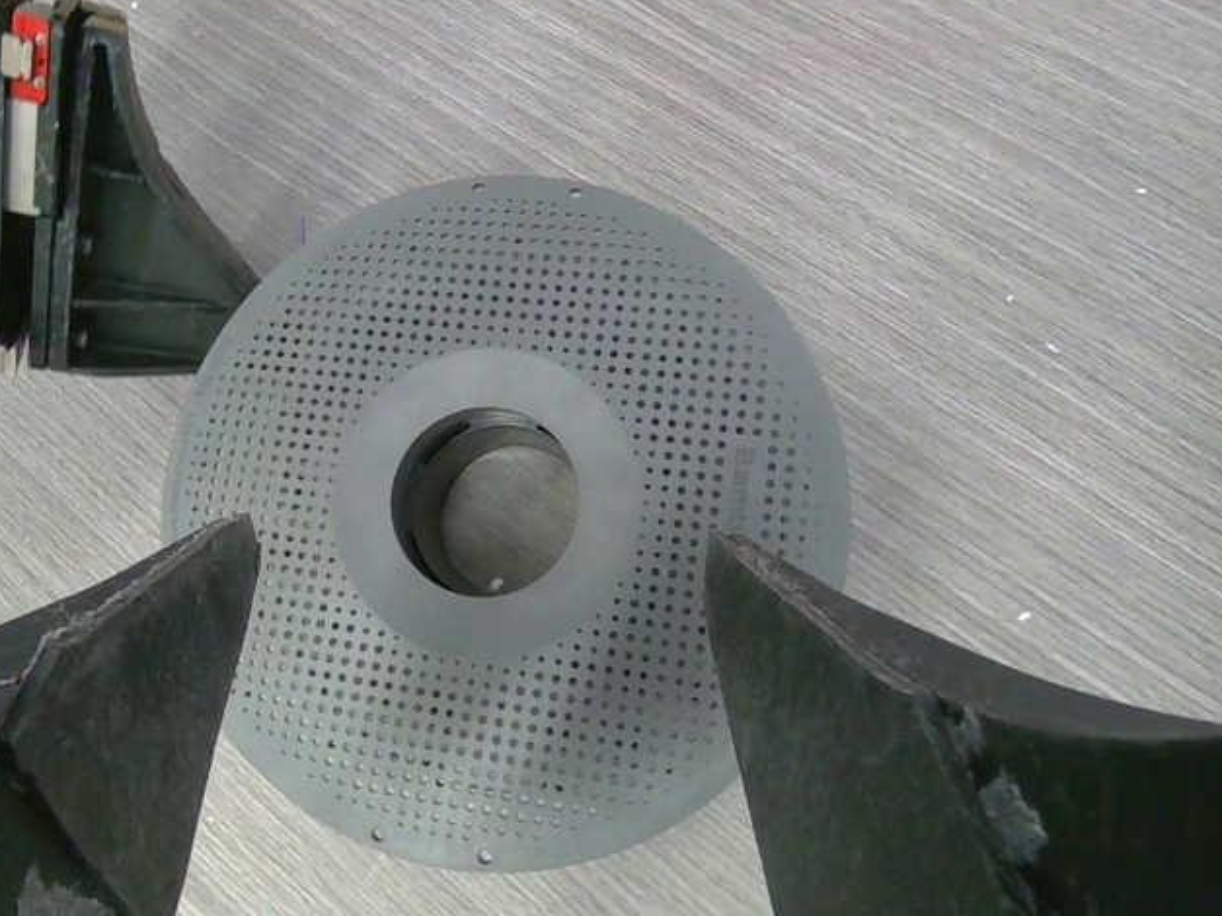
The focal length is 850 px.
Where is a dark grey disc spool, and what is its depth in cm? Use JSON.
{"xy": [513, 330], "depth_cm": 24.8}
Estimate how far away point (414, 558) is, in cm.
24.7
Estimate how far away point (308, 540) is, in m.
0.25
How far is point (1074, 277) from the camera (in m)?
0.29
